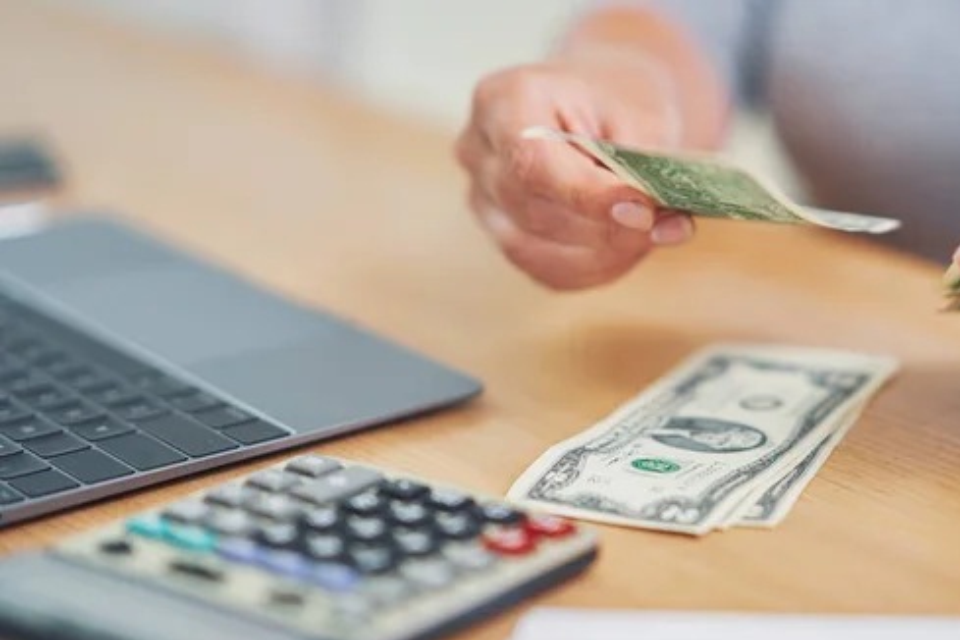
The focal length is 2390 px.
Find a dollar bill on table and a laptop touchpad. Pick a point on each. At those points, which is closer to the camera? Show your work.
Dollar bill on table: pixel (707, 442), depth ≈ 72.4 cm
Laptop touchpad: pixel (185, 313), depth ≈ 81.2 cm
Compare the depths: 72.4 < 81.2
Closer to the camera: dollar bill on table
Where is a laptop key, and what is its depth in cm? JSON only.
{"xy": [187, 436], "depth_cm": 70.2}
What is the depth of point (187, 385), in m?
0.737
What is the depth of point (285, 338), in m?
0.792
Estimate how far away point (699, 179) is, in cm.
73.9
